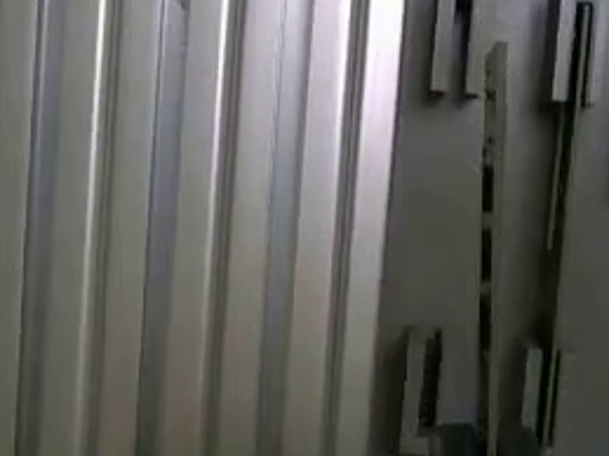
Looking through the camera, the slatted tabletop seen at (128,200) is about 31.1 cm away.
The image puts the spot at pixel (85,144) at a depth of 31.1 cm.
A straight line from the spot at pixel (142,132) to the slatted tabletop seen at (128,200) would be 2.3 cm long.
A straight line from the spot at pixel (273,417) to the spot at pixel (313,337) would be 3.0 cm long.
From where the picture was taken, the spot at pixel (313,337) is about 30.9 cm away.
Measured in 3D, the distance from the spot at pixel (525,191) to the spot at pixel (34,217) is 16.2 cm.
